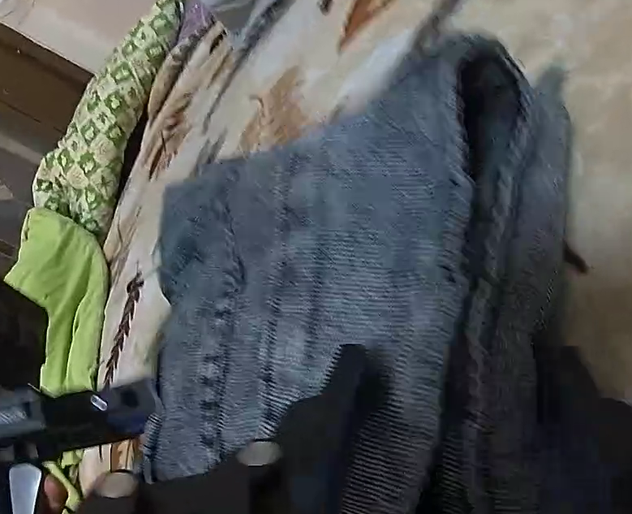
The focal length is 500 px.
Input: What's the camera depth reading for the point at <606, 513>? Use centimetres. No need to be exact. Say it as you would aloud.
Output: Six centimetres
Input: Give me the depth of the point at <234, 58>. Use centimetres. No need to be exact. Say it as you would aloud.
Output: Fifty-nine centimetres
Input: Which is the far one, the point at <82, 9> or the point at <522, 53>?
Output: The point at <82, 9>
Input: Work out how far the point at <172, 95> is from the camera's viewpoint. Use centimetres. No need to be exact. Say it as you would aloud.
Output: Seventy-nine centimetres
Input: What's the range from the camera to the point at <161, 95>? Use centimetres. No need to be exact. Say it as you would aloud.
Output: Eighty-four centimetres
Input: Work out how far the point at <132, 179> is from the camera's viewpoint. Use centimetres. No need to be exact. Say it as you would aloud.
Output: Eighty-one centimetres
